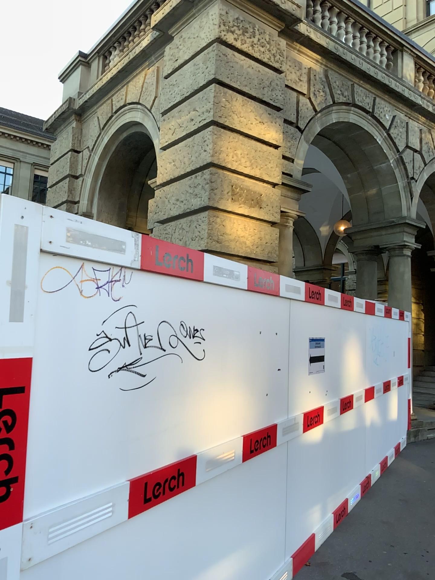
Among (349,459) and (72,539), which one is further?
(349,459)

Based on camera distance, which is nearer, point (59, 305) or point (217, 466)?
point (59, 305)

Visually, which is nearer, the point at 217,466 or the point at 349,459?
the point at 217,466

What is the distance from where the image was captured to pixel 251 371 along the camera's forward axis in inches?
116

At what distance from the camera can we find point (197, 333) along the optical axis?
2432 millimetres

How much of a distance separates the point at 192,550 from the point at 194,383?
809 millimetres

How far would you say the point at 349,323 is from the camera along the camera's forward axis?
461cm

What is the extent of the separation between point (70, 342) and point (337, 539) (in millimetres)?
3392

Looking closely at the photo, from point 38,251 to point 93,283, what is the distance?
274mm

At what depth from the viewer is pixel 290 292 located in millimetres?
3426

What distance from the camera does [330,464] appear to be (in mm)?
4340

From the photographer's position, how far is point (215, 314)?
259cm

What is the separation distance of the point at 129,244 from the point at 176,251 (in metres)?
0.39

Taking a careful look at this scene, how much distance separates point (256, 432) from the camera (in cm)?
297

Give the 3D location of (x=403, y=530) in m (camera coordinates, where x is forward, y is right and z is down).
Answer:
(4.25, 1.65, 2.17)

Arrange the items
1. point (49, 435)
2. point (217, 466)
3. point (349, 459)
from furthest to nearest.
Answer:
point (349, 459), point (217, 466), point (49, 435)

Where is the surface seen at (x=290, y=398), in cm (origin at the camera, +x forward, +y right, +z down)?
(347, 53, 83)

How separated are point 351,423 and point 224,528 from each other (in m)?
2.54

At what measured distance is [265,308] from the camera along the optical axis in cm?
311

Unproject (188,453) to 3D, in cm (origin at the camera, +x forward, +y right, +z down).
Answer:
(234, -14, 82)

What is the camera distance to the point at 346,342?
458cm

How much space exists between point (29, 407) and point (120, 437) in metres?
0.48

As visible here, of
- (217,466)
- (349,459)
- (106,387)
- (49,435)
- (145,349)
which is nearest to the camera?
(49,435)
